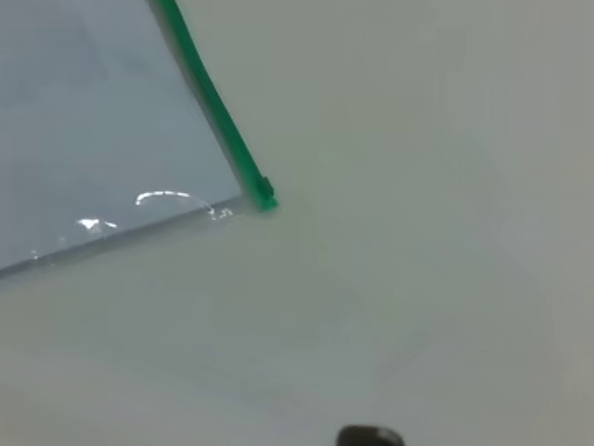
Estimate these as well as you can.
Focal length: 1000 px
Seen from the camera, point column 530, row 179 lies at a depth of 592 millimetres.
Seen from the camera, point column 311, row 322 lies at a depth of 520 millimetres.
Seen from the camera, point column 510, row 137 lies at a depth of 606 millimetres.
